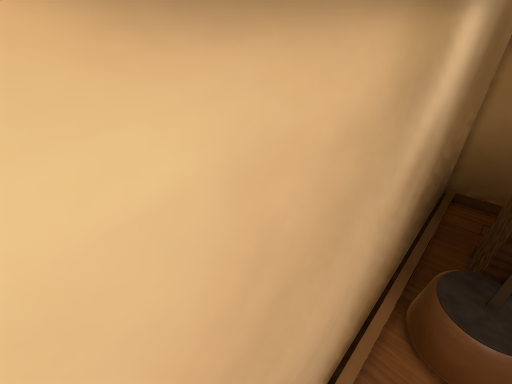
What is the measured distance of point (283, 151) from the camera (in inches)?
8.21

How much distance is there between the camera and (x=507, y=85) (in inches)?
56.81

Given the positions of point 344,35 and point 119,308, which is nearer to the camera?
point 119,308

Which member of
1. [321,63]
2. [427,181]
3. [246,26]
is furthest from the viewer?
[427,181]

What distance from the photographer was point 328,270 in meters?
0.433

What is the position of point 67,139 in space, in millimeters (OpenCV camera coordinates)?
(-80, -22, 99)

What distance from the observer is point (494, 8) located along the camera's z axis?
68.2cm

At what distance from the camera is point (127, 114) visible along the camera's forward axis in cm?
11.2

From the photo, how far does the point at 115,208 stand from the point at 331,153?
22.9 cm

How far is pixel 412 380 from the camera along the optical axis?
3.218ft

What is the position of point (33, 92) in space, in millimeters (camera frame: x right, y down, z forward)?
(-83, -37, 87)

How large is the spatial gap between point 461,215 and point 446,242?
1.186 ft

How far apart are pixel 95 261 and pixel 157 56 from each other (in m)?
0.110

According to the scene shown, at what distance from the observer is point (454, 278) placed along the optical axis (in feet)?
3.319

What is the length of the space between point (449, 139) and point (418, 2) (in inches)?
37.62

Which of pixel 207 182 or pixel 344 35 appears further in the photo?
pixel 344 35

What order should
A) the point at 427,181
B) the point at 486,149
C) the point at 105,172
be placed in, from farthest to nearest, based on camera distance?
the point at 486,149
the point at 427,181
the point at 105,172

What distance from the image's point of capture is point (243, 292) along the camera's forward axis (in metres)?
0.245

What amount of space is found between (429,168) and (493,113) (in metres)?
1.187

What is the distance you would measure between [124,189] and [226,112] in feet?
0.250

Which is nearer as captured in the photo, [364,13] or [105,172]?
[105,172]

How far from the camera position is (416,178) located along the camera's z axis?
2.509 ft

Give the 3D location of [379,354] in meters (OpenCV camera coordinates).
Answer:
(0.562, 0.740, 1.067)
